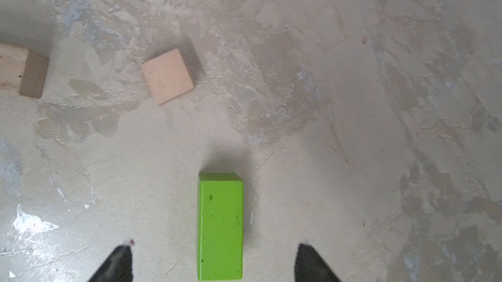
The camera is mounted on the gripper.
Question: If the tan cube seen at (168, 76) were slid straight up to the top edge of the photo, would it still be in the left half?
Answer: yes

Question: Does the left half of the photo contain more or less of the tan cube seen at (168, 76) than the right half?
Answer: more

